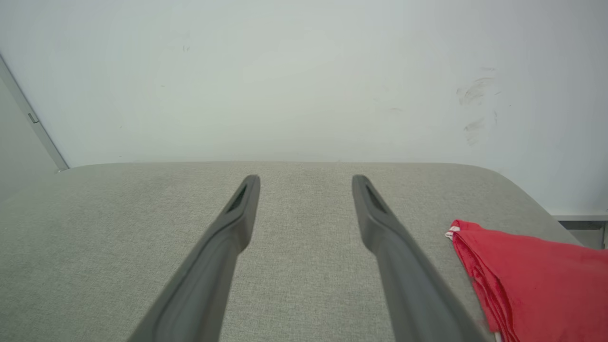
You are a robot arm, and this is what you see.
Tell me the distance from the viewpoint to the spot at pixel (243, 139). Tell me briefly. From where the picture was taken, the spot at pixel (243, 139) is about 716 millimetres away.
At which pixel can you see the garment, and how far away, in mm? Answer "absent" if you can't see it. (536, 280), 224 millimetres
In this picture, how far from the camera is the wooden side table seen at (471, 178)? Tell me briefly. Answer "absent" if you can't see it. absent
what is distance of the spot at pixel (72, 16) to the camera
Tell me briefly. The spot at pixel (72, 16) sits 604 millimetres from the camera.
